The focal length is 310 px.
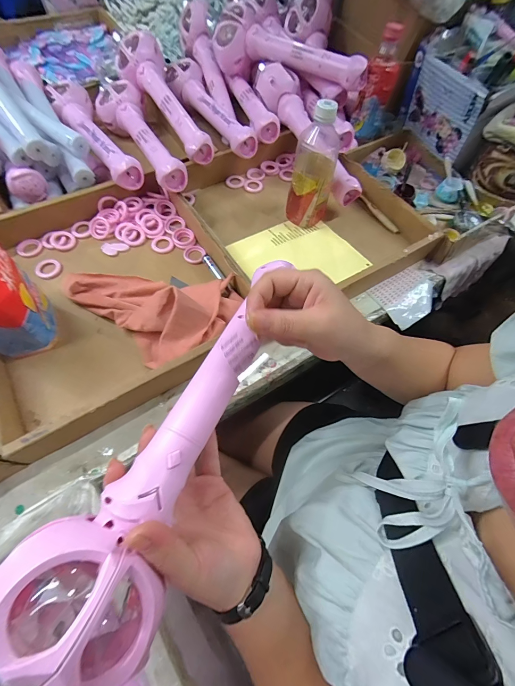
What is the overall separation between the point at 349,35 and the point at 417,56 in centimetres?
19.1

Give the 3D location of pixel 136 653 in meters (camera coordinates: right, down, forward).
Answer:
(-0.066, 0.170, 0.168)

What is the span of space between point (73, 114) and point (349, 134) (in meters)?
0.512

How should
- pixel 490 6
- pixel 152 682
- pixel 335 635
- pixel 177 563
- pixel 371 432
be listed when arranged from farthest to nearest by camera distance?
pixel 490 6 → pixel 371 432 → pixel 152 682 → pixel 335 635 → pixel 177 563

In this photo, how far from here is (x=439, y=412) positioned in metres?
0.272

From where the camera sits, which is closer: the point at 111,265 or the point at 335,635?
the point at 335,635

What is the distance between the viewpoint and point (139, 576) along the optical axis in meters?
0.177

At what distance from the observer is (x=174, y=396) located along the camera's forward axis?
0.415 meters

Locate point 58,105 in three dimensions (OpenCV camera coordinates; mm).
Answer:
(-376, -448, 580)

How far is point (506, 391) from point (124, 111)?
0.745 m

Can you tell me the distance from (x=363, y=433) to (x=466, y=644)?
27.7cm

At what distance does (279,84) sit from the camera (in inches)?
23.65

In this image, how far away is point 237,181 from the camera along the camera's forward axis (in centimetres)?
62.2

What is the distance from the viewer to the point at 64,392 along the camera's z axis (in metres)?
0.405

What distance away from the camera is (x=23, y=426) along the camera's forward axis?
0.380m

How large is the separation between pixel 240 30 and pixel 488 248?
63.6cm

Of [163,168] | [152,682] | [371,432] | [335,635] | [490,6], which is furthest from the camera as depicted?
[490,6]

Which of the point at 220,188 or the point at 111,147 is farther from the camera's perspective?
the point at 220,188

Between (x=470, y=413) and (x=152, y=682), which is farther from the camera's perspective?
(x=152, y=682)

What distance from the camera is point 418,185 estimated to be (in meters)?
0.657

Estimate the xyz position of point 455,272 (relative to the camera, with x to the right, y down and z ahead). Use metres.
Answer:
(0.358, -0.128, 0.557)

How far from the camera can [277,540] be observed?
12.70 inches

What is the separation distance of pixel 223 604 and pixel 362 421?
0.306 m
